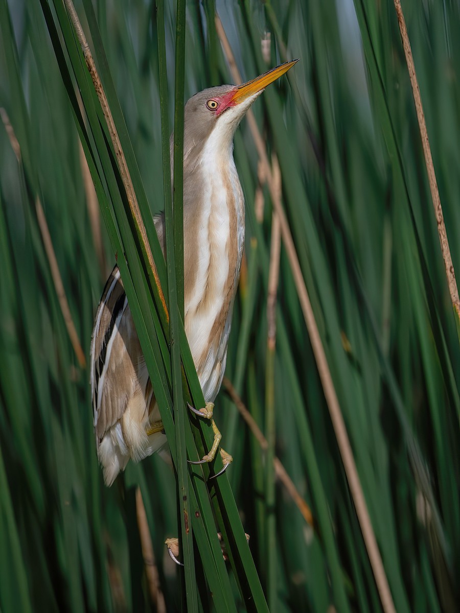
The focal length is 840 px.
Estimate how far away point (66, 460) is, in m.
0.505
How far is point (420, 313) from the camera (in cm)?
45.6
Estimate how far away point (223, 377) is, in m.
0.533
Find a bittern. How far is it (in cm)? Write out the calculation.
Location: (201, 284)
Endpoints: (109, 483), (278, 66)
Apparent size = sqrt((278 - 109)^2 + (483 - 66)^2) = 450 px
True size: about 27.5 cm
Distance from the camera = focal length * true size / apparent size = 840 * 27.5 / 450 = 51.3 cm
